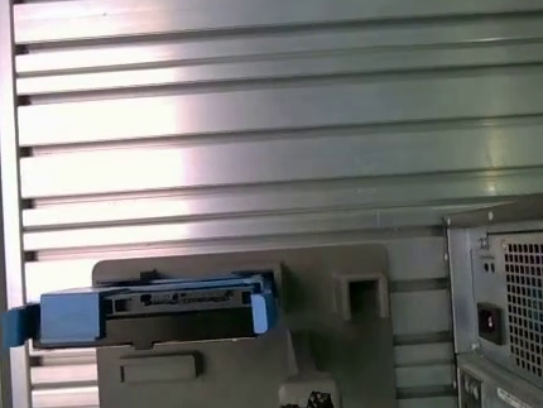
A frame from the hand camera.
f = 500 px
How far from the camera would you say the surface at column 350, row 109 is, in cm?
38.0 centimetres
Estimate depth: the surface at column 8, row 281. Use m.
0.373 metres
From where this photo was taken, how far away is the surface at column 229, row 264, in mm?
365 millimetres
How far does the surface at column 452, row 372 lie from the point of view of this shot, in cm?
36.2 centimetres
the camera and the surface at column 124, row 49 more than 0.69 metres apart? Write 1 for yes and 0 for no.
0
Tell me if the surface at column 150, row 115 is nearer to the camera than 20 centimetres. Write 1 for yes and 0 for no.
0
